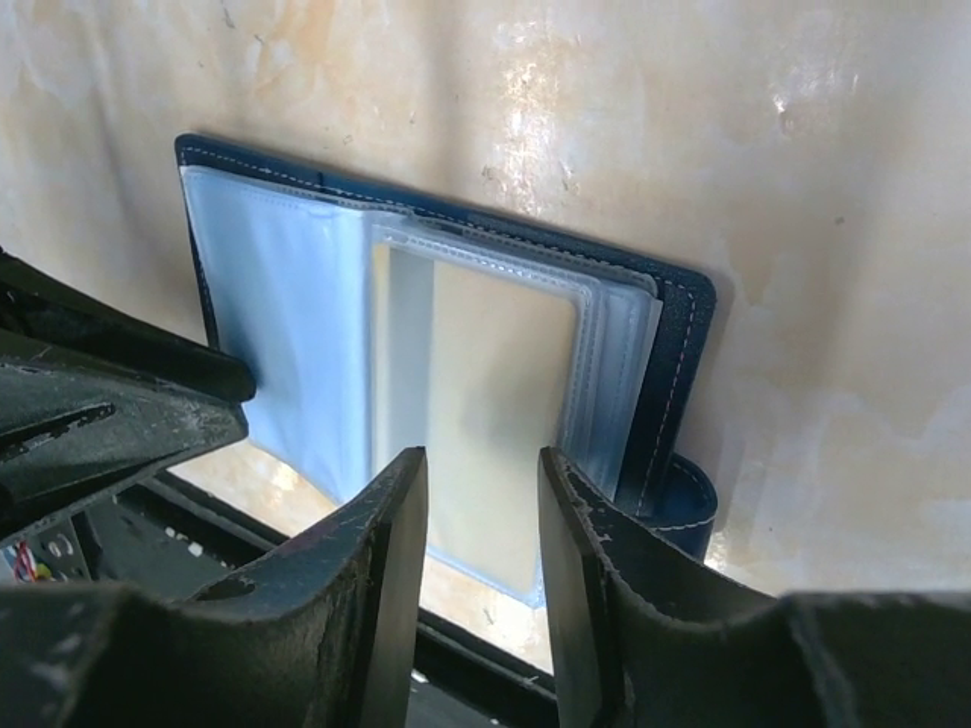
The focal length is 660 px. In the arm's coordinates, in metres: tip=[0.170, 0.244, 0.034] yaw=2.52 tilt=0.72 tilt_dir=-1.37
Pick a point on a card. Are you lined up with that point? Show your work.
Card: pixel (477, 364)
Where the gripper would land if it went straight down: (511, 435)
Error right in the image ≈ -0.009 m
Error up in the image ≈ 0.017 m
Image right, in the arm's axes = (cos(yaw), sin(yaw)) = (cos(2.52), sin(2.52)) = (-0.813, 0.582)
Image up, in the arm's axes = (-sin(yaw), cos(yaw)) = (-0.582, -0.813)
Move = error right · image right + error up · image up = -0.009 · (-0.813, 0.582) + 0.017 · (-0.582, -0.813) = (-0.003, -0.019) m
New position = tip + move = (0.170, 0.244) + (-0.003, -0.019) = (0.167, 0.225) m
Length of the move = √((-0.003)² + (-0.019)²) = 0.019 m
Lined up (within 0.02 m)? 0.019 < 0.02, so yes
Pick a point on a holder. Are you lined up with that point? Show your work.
Holder: pixel (683, 328)
Where the gripper would land if it went straight down: (511, 435)
Error right in the image ≈ 0.037 m
Error up in the image ≈ 0.034 m
Image right, in the arm's axes = (cos(yaw), sin(yaw)) = (cos(2.52), sin(2.52)) = (-0.813, 0.582)
Image up, in the arm's axes = (-sin(yaw), cos(yaw)) = (-0.582, -0.813)
Move = error right · image right + error up · image up = 0.037 · (-0.813, 0.582) + 0.034 · (-0.582, -0.813) = (-0.050, -0.006) m
New position = tip + move = (0.170, 0.244) + (-0.050, -0.006) = (0.120, 0.238) m
Length of the move = √((-0.050)² + (-0.006)²) = 0.050 m
Lined up (within 0.02 m)? 0.050 ≥ 0.02, so no
